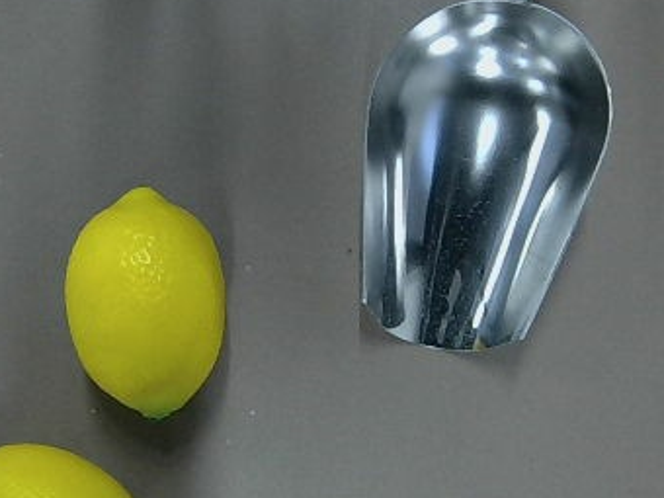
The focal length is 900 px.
<question>Depth estimate for point (249, 127), please. (in cm) Round it. Write numbers in words.</question>
<answer>forty-one centimetres</answer>
<question>Point (127, 348) or point (358, 286), farther from camera?</question>
<answer>point (358, 286)</answer>
<question>How far back from the lens is the scoop at (483, 192) in cm? Round it. Write numbers in words.</question>
<answer>thirty-eight centimetres</answer>
<question>Point (190, 151) — depth in cm? Round it. Write numbers in words.</question>
<answer>forty-one centimetres</answer>
